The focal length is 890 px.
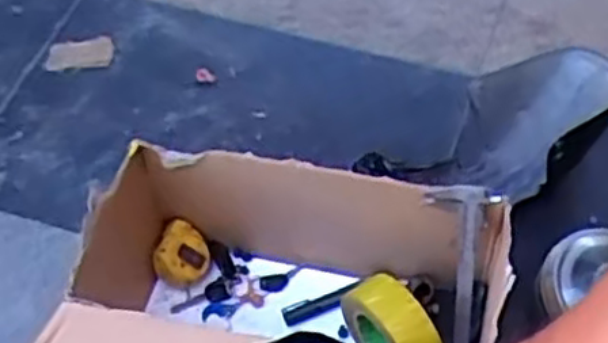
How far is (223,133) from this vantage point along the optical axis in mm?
1218

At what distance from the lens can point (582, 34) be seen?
4.278 ft

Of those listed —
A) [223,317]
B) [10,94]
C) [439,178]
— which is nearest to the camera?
[223,317]

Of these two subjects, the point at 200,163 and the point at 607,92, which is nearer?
the point at 200,163

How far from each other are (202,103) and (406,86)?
0.928 feet

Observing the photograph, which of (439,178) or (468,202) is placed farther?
(439,178)

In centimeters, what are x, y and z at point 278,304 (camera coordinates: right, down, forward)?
(-2.8, 15.2, 102.0)

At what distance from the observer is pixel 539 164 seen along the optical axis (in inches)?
45.30

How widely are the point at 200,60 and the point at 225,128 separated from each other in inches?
4.81

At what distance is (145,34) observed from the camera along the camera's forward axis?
131.3cm

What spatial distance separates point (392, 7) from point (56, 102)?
50.3cm

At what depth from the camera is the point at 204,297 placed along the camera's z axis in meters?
1.034

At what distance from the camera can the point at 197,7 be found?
4.453 ft

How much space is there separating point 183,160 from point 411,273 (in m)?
0.288

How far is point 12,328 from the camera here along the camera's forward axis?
1068 mm

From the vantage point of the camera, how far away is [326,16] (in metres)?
1.346

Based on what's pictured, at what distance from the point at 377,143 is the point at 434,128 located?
0.083m

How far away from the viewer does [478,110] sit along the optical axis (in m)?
1.143

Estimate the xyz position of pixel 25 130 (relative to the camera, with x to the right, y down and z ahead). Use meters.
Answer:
(-0.363, -0.052, 1.213)

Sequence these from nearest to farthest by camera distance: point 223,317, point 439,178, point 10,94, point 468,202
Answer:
point 468,202 < point 223,317 < point 439,178 < point 10,94

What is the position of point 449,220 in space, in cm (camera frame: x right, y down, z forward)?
(15.1, 5.0, 90.8)

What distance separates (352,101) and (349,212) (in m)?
0.303

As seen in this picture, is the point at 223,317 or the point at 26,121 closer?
the point at 223,317
